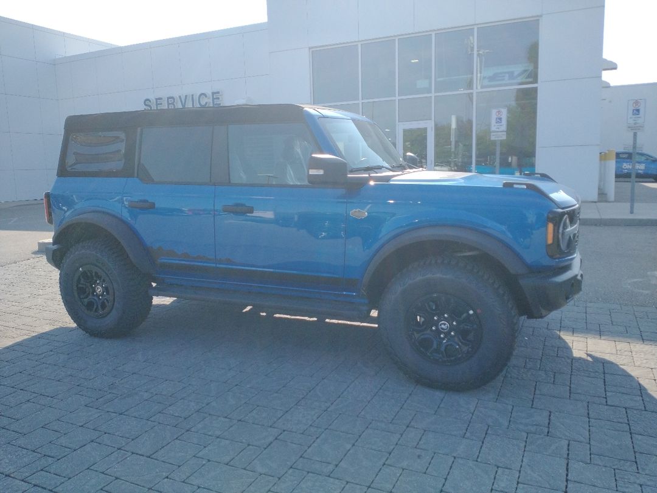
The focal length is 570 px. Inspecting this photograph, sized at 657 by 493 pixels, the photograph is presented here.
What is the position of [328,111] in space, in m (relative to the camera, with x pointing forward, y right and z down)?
(5.00, 0.00, -1.19)

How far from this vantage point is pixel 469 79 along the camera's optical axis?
647 inches

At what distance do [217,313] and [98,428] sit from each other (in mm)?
2606

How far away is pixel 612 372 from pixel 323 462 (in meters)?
2.43

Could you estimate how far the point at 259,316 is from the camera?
595 cm

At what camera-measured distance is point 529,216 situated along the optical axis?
3.74 meters

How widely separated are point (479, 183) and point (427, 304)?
3.18ft

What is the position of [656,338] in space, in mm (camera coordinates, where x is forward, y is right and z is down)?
(4930, 2846, 799)

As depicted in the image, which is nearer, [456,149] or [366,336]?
[366,336]

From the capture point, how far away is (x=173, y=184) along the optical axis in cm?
496

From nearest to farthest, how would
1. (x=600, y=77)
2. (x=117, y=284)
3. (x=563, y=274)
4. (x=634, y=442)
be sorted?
(x=634, y=442) → (x=563, y=274) → (x=117, y=284) → (x=600, y=77)

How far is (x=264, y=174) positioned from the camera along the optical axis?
183 inches

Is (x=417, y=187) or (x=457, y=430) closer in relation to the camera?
(x=457, y=430)

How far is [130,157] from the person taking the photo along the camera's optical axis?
17.1 ft

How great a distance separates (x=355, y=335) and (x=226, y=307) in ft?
5.76

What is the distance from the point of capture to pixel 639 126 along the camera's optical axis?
13.0m

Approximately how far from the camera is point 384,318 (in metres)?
4.09

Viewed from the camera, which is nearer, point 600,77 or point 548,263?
point 548,263

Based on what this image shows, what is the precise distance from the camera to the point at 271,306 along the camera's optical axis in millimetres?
4508

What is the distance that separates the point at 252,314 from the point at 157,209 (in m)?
1.66

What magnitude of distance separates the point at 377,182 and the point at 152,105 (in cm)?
2043

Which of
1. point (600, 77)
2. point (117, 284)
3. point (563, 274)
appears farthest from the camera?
point (600, 77)

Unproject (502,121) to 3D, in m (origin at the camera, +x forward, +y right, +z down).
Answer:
(13.05, 4.00, -2.87)
